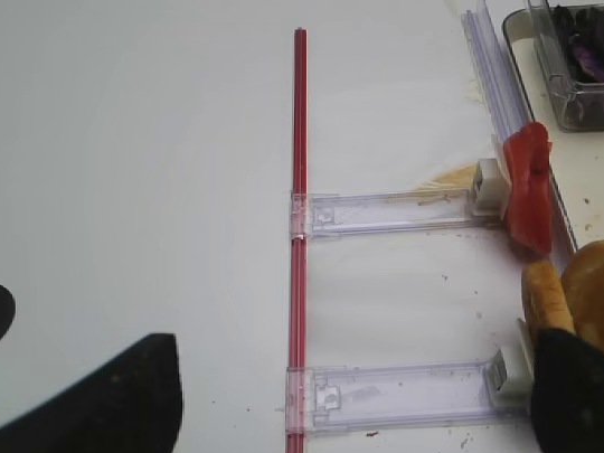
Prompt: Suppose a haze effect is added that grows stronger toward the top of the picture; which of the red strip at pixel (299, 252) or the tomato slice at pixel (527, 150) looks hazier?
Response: the tomato slice

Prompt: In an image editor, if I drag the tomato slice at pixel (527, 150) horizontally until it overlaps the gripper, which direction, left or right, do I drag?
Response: left

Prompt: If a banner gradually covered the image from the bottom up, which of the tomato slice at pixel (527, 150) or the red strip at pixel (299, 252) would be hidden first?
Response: the red strip

